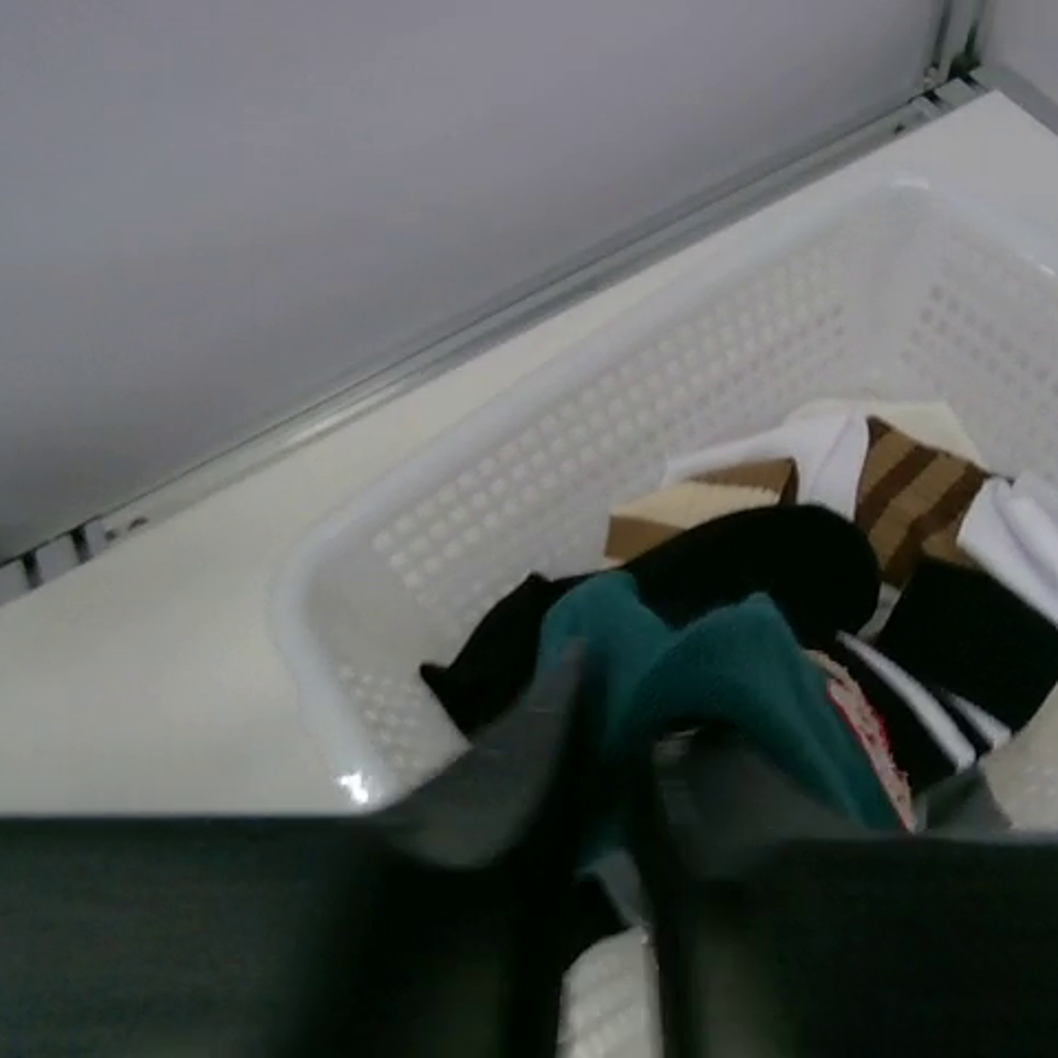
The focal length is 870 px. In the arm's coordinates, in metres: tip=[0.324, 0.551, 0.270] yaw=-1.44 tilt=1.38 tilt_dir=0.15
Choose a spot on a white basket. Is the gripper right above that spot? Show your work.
White basket: pixel (889, 292)
Where the gripper would land: (668, 866)
Error right in the picture ≈ 0.115 m
Error up in the picture ≈ 0.251 m
Picture right, in the arm's axes = (cos(yaw), sin(yaw)) = (cos(-1.44), sin(-1.44)) = (0.130, -0.991)
Picture up, in the arm's axes = (-sin(yaw), cos(yaw)) = (0.991, 0.130)
Move = error right × picture right + error up × picture up = 0.115 × (0.130, -0.991) + 0.251 × (0.991, 0.130) = (0.264, -0.081) m
New position = tip + move = (0.324, 0.551) + (0.264, -0.081) = (0.588, 0.470) m
Length of the move = √(0.264² + (-0.081)²) = 0.276 m
Lined up (within 0.02 m)? 0.276 ≥ 0.02, so no
